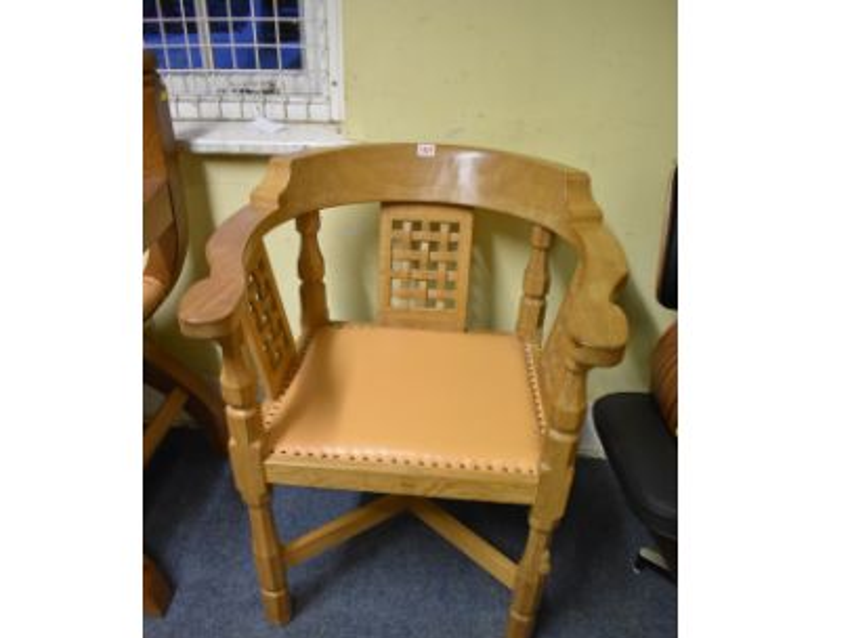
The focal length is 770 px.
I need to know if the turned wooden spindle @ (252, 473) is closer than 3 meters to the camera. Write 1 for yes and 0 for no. 1
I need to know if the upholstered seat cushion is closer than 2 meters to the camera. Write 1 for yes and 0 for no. 1
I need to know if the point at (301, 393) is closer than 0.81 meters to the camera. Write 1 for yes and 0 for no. 0
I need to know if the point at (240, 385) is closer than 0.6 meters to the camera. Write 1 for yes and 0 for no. 0
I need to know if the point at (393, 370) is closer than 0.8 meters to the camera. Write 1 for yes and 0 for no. 0
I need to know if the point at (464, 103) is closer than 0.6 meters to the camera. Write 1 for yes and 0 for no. 0
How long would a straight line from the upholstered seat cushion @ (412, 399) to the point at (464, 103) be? ~0.58 meters.
